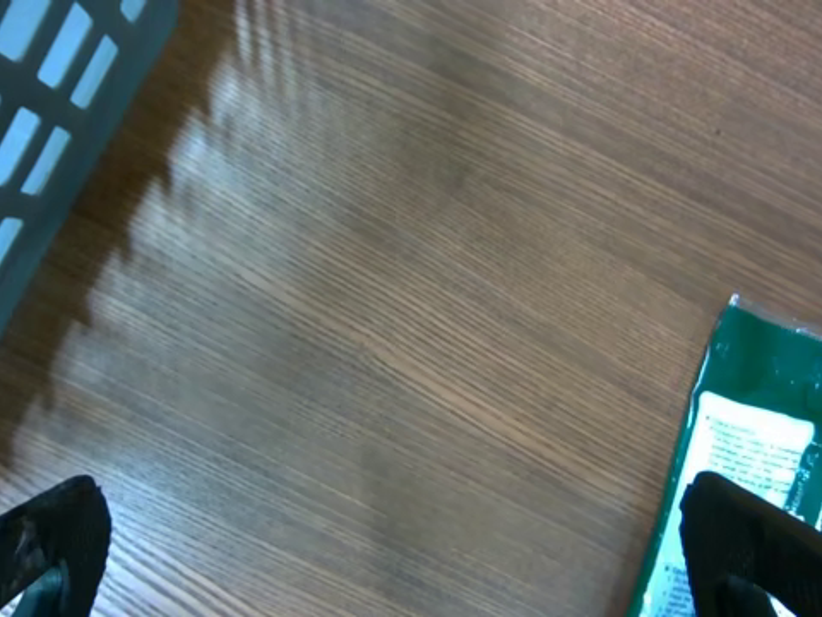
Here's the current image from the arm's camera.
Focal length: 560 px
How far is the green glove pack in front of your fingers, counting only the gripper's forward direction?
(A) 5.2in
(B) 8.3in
A

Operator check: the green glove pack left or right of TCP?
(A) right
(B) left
A

